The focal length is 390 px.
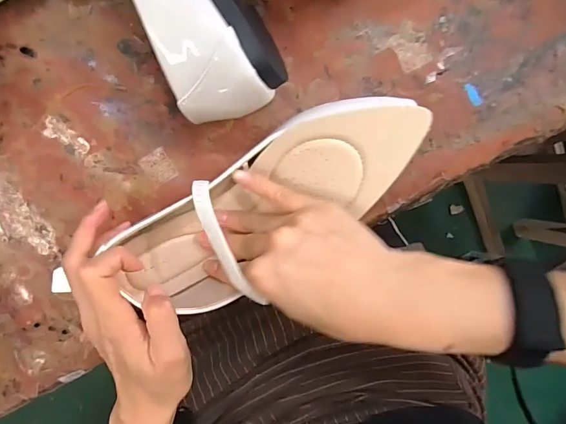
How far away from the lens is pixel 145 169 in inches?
11.91

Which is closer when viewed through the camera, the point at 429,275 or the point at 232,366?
the point at 429,275

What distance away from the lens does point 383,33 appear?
32.5 cm

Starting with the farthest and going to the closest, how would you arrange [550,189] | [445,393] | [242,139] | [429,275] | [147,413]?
[550,189] > [445,393] > [242,139] > [147,413] > [429,275]

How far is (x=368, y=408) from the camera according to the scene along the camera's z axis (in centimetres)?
33.4

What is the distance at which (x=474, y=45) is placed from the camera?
340 millimetres

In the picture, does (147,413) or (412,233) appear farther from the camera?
(412,233)

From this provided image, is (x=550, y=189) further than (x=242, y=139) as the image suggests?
Yes

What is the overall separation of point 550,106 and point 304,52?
0.724 feet

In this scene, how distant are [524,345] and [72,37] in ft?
1.179

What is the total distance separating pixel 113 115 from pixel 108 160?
0.036m

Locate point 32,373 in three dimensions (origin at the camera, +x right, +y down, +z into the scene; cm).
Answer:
(-20.7, 13.3, 30.4)

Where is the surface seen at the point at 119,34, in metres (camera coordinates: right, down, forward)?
(-0.127, -0.137, 0.290)

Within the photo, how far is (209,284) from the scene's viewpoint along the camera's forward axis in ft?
0.997

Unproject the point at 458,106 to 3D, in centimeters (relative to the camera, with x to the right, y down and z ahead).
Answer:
(14.7, -8.9, 34.0)

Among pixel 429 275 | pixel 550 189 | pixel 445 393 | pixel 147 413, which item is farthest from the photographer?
pixel 550 189

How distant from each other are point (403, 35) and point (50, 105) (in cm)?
28.9

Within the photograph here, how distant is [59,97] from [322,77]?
0.683 feet

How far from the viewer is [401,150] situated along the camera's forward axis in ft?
0.864

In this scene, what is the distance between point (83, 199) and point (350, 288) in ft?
0.713

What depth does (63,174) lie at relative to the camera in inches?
11.58

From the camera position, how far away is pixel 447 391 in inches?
14.58

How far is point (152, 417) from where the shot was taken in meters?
0.261
